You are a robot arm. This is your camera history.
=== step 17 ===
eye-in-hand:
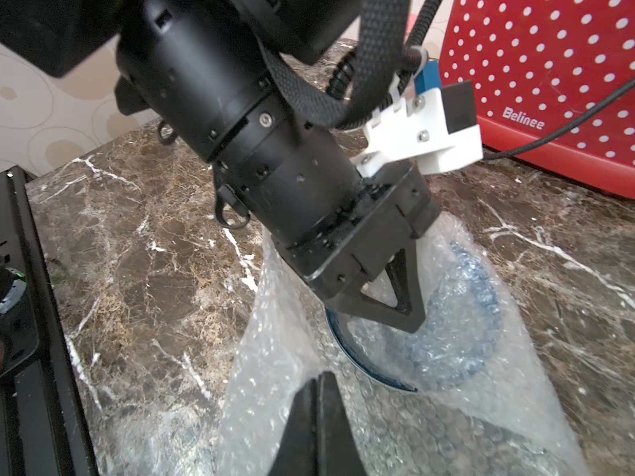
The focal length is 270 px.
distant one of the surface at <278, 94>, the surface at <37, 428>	The surface at <37, 428>
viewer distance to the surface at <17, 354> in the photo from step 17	24.7 centimeters
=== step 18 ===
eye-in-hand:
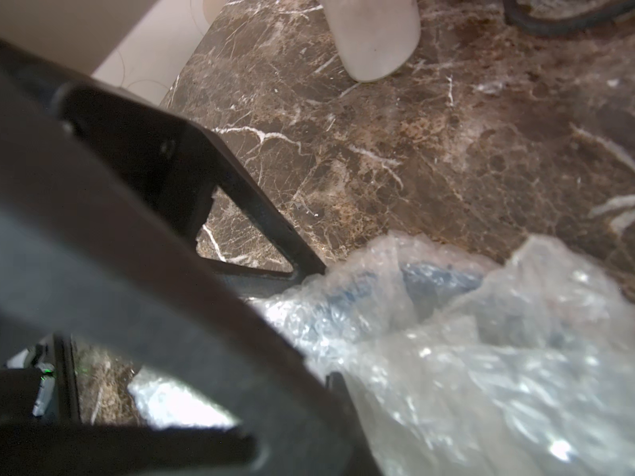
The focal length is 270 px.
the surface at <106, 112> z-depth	6.5 centimeters
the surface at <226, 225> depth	26.0 centimeters
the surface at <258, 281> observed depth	11.4 centimeters
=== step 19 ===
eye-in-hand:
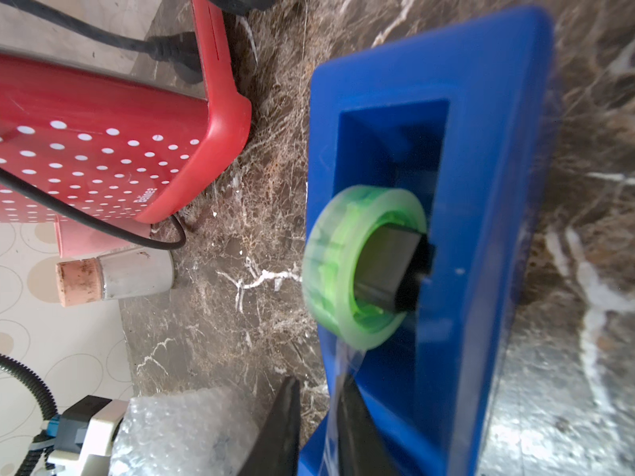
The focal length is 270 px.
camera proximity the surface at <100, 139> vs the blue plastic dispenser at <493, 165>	The blue plastic dispenser at <493, 165>
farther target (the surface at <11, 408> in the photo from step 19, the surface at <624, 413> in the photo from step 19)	The surface at <11, 408> in the photo from step 19
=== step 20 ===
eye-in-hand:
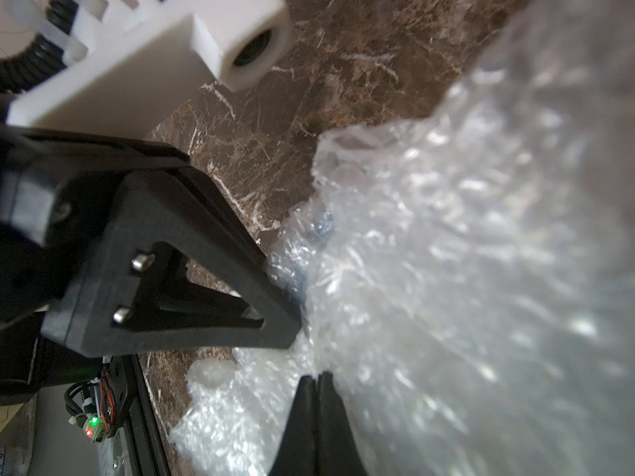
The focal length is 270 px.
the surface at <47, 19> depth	8.6 centimeters
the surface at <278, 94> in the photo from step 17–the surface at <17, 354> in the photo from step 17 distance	33.5 centimeters
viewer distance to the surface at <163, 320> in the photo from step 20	10.5 centimeters
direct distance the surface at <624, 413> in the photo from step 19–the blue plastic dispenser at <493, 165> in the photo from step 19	10.3 centimeters
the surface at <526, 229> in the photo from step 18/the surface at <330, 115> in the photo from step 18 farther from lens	The surface at <330, 115> in the photo from step 18
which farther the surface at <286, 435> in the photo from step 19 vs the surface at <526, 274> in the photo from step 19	The surface at <526, 274> in the photo from step 19
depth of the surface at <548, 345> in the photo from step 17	21.0 centimeters
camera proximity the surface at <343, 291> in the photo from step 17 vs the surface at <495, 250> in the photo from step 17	The surface at <343, 291> in the photo from step 17
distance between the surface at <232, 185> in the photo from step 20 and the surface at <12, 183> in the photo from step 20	20.1 centimeters
